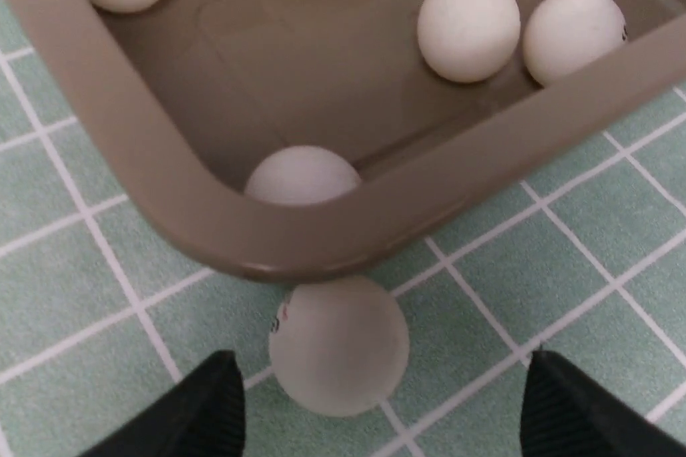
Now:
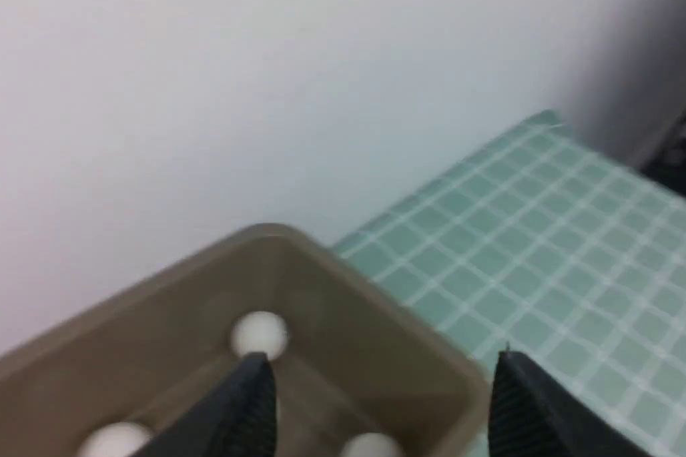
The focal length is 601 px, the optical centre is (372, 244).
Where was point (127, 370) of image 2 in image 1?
out of view
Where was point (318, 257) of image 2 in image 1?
out of view
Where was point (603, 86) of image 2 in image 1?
out of view
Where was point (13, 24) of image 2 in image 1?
out of view
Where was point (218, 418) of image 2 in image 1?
on the gripper
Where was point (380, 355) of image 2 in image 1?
out of view
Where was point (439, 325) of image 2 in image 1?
out of view
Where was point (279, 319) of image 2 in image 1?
out of view
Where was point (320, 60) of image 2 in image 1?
out of view
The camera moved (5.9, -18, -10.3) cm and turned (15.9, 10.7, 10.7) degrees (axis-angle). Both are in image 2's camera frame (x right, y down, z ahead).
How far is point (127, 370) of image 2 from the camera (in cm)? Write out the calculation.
Same point in image 1: out of view, so can't triangulate
Depth ≈ 40.3 cm
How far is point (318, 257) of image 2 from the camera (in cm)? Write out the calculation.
Same point in image 1: out of view, so can't triangulate
Depth ≈ 44.3 cm
